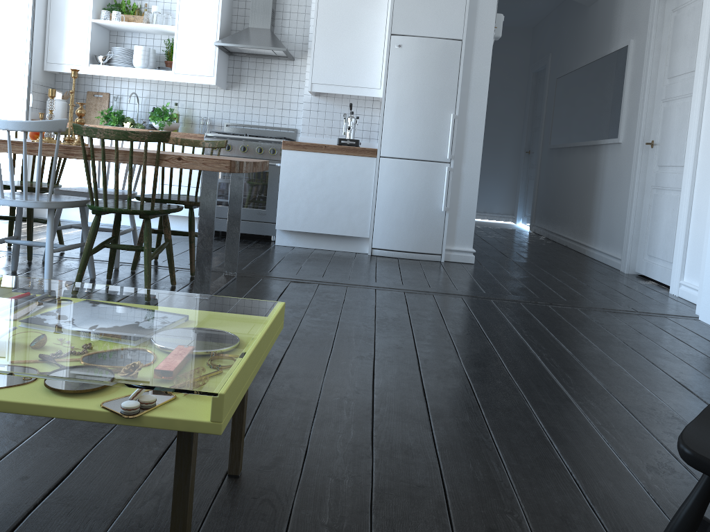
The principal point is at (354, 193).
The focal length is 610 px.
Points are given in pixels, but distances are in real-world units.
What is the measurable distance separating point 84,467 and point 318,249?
3700 mm

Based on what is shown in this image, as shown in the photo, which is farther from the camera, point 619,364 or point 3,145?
point 3,145

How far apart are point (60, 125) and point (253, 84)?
122 inches

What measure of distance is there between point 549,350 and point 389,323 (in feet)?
2.42

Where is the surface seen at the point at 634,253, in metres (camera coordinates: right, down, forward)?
(2.41, 0.52, 5.27)

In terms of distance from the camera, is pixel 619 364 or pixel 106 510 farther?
pixel 619 364

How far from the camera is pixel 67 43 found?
5.51 m

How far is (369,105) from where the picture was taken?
18.6ft

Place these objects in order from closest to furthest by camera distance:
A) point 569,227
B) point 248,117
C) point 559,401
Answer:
point 559,401 → point 248,117 → point 569,227

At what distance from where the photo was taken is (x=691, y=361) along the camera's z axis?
8.98 feet

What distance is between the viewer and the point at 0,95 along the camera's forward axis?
1340 centimetres

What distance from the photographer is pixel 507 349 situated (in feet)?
8.78

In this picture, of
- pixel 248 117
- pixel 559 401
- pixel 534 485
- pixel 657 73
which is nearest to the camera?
pixel 534 485

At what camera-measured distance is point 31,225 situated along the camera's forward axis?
3.63m

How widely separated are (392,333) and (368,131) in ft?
10.4

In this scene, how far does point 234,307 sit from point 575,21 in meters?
5.29

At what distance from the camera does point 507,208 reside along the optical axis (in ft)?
32.2

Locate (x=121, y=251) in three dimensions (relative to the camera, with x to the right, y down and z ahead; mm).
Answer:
(-1606, 403, 4202)

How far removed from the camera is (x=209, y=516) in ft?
4.17

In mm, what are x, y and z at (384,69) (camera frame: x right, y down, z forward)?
(254, -1068, 5270)

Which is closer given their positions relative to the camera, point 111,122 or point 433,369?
point 433,369

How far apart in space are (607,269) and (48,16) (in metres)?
5.51

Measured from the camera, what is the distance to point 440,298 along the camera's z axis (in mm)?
3592
